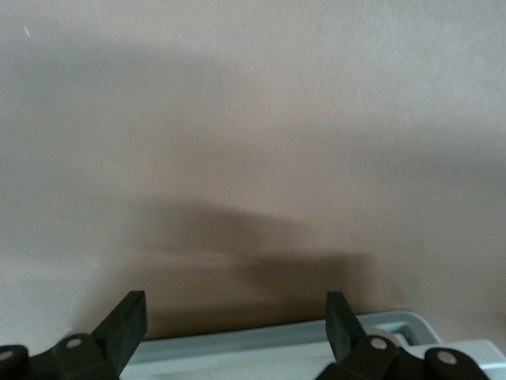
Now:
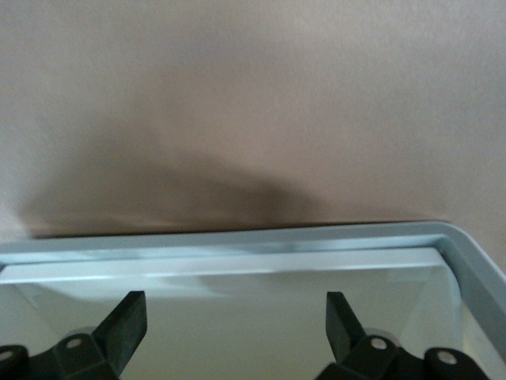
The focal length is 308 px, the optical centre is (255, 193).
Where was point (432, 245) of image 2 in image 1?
[398, 331]
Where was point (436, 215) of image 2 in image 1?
[398, 305]
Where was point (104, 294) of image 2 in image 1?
out of view
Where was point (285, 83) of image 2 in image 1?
[264, 224]
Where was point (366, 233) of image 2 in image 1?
hidden
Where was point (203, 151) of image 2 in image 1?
[211, 271]
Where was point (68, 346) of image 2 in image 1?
on the gripper
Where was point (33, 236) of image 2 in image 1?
hidden
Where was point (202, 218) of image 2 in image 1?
[213, 320]
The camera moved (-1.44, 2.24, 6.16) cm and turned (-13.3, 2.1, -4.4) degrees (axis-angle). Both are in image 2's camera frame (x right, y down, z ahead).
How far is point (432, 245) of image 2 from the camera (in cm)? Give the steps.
Same point in image 1: (398, 331)
Lens distortion: small
Without the rotation = (398, 331) rotated by (13.3, -2.1, 4.4) degrees = (367, 260)
Disparity in x = 367 - 432 = -65 px
Pixels from centre = 367 - 255 = 112 px
Depth = (focal length × move right - pixels from centre × move ahead) / disparity = (308 × (-1.44) - 112 × 6.16) / (-65) = (-443.52 - 689.92) / (-65) = -1133.44 / (-65) = 17.4 cm
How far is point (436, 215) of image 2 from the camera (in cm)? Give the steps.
Same point in image 1: (398, 305)
Lens distortion: small
Without the rotation = (398, 305) rotated by (13.3, -2.1, 4.4) degrees = (371, 237)
Disparity in x = 371 - 436 = -65 px
Pixels from centre = 371 - 255 = 116 px
Depth = (focal length × move right - pixels from centre × move ahead) / disparity = (308 × (-1.44) - 116 × 6.16) / (-65) = (-443.52 - 714.56) / (-65) = -1158.08 / (-65) = 17.8 cm
